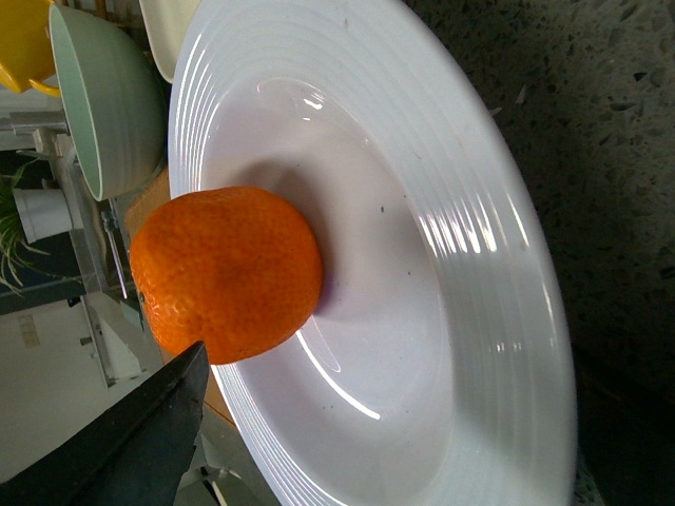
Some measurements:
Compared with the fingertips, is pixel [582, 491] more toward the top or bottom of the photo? Bottom.
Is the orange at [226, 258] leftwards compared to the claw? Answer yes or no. Yes.
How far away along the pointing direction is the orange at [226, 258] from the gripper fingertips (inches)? 1.7
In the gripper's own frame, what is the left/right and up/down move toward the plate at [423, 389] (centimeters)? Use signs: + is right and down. +2.0, +3.6
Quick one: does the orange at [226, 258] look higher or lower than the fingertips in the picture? Higher.
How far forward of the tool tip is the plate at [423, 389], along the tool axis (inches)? 0.8
